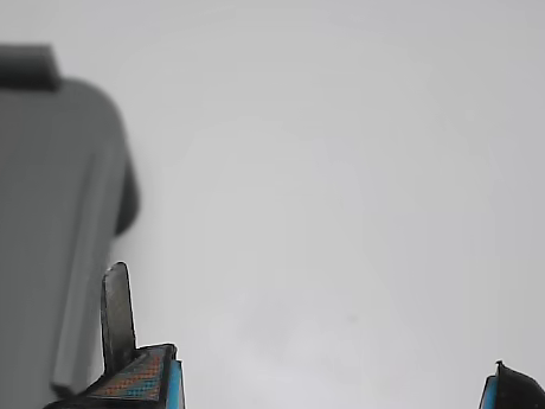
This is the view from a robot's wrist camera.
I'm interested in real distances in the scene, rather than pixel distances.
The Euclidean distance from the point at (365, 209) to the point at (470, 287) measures 5.9 centimetres.
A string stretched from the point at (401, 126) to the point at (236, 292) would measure 11.4 centimetres.
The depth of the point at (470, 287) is 34.7 centimetres.
